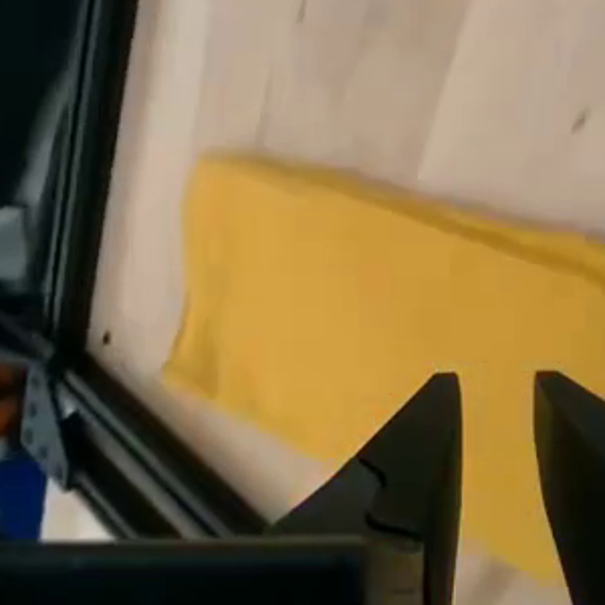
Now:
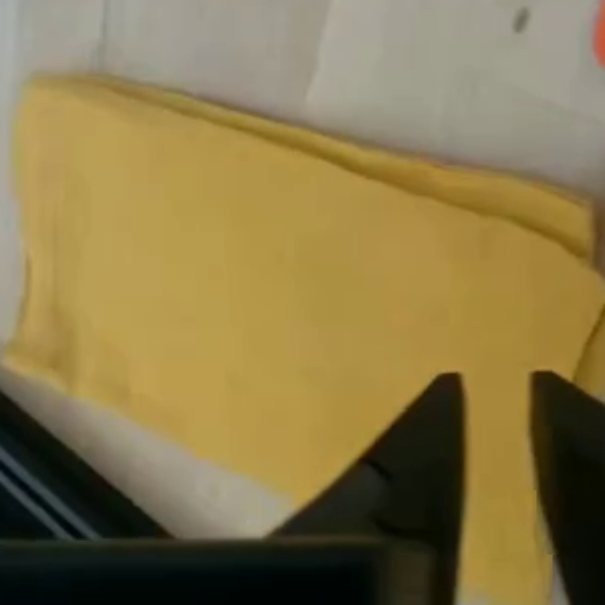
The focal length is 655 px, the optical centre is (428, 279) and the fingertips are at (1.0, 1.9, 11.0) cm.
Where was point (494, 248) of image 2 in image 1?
[554, 291]
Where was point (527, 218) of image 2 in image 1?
[580, 269]
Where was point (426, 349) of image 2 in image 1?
[497, 370]
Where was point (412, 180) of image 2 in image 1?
[494, 238]
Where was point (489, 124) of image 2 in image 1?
[554, 197]
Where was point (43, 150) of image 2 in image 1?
[209, 211]
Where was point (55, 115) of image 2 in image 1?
[221, 185]
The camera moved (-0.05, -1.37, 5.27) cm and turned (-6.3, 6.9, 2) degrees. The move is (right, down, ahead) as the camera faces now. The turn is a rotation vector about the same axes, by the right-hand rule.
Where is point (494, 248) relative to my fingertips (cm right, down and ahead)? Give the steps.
Same point in image 1: (554, 291)
Lens distortion: small
Corrected for the turn = (554, 291) rotated by (6.3, -6.9, -2) degrees = (473, 216)
Parallax in y = 216 − 248 = -32 px
Pixels from centre = 216 − 279 = -63 px
Depth = (focal length × move down − pixels from centre × move ahead) ÷ parallax = (655 × (-1.37) − (-63) × 5.27) ÷ (-32) = (-897.35 − (-332.01)) ÷ (-32) = -565.34 ÷ (-32) = 17.7 cm
Right of the camera = (x − centre x) × depth ÷ focal length = (494 − 428) × 17.7 ÷ 655 = 1.8 cm
Down from the camera = (y − centre y) × depth ÷ focal length = (248 − 279) × 17.7 ÷ 655 = -0.8 cm
Offset = (right, down, depth) − fingertips = (1.8, -0.8, 17.7) − (1.0, 1.9, 11.0) = (0.8, -2.7, 6.7) cm
Between the fingers? no
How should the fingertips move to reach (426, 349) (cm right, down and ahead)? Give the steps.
Same point in image 1: (497, 370)
Lens distortion: small
Corrected for the turn = (497, 370) rotated by (6.3, -6.9, -2) degrees = (419, 296)
Parallax in y = 296 − 349 = -53 px
Pixels from centre = 296 − 279 = 17 px
Depth = (focal length × move down − pixels from centre × move ahead) ÷ parallax = (655 × (-1.37) − 17 × 5.27) ÷ (-53) = (-897.35 − 89.59) ÷ (-53) = -986.94 ÷ (-53) = 18.6 cm
Right of the camera = (x − centre x) × depth ÷ focal length = (426 − 428) × 18.6 ÷ 655 = -0.1 cm
Down from the camera = (y − centre y) × depth ÷ focal length = (349 − 279) × 18.6 ÷ 655 = 2.0 cm
Offset = (right, down, depth) − fingertips = (-0.1, 2.0, 18.6) − (1.0, 1.9, 11.0) = (-1.1, 0.1, 7.6) cm
Between the fingers? no
